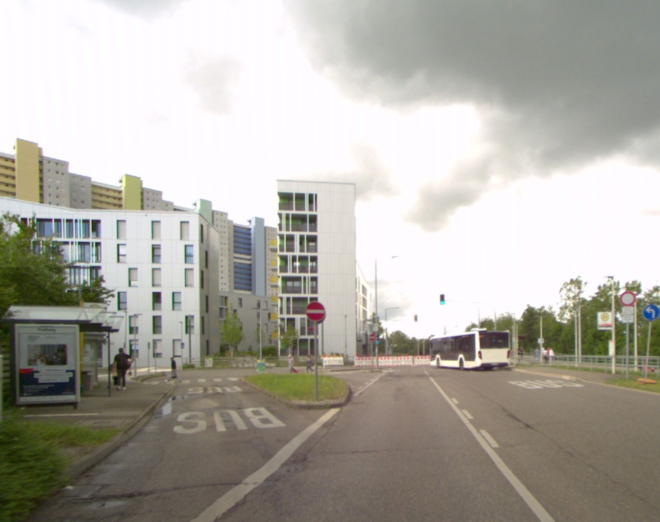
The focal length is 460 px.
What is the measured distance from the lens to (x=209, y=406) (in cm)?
1522

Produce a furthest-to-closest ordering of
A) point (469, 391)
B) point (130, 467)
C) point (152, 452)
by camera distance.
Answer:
point (469, 391) → point (152, 452) → point (130, 467)

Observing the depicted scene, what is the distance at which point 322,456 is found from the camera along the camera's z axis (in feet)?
23.2

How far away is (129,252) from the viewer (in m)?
60.9

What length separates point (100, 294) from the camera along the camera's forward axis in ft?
90.9

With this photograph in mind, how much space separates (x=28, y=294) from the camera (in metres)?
16.9

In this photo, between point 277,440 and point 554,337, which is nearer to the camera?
point 277,440

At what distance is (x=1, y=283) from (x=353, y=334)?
50067 mm

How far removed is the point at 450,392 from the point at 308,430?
27.0 ft

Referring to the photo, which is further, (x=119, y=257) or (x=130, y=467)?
(x=119, y=257)

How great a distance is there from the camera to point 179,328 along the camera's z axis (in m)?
57.3

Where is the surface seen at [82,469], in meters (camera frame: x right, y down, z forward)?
(-3.47, 2.98, 6.63)

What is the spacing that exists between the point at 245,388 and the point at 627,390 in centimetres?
1668

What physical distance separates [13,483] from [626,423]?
9875 millimetres

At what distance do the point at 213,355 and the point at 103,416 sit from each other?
1574 inches

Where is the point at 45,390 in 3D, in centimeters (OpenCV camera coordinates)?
(-702, 334, 1224)

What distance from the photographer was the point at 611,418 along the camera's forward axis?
8.78 meters

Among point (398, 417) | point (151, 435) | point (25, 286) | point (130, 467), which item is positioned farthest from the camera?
point (25, 286)

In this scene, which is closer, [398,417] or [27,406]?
[398,417]

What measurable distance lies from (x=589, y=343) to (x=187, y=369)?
49.6 metres

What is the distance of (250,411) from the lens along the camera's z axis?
43.6 feet

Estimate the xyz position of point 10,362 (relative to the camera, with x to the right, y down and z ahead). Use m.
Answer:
(-7.58, 2.57, 12.09)

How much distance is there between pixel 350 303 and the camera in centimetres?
6355
